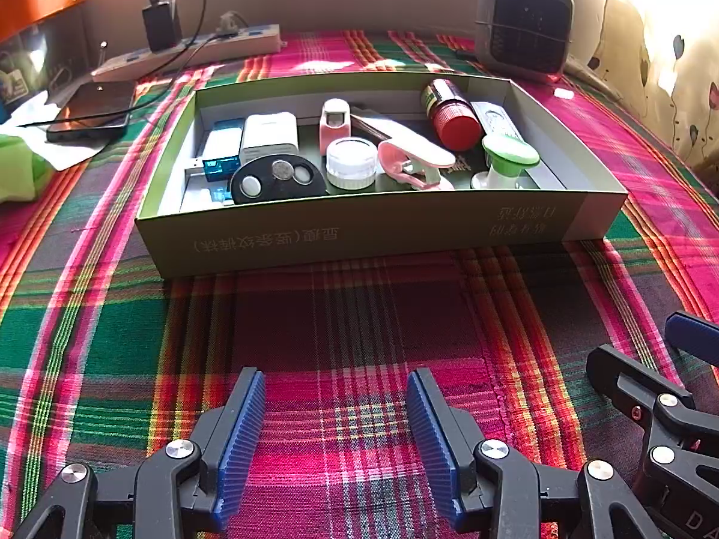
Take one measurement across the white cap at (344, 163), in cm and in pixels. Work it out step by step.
True size ≈ 2.6 cm
Edge pixels: (326, 163), (376, 163)
Size in pixels = 376 - 326 = 50 px
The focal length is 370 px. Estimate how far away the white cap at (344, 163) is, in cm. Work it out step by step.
Distance = focal length * true size / size in pixels = 370 * 2.6 / 50 = 19.2 cm
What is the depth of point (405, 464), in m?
0.108
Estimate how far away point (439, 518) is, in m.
0.096
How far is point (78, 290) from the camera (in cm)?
15.5
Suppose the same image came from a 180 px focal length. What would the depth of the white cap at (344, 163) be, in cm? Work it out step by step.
Distance = focal length * true size / size in pixels = 180 * 2.6 / 50 = 9.4 cm
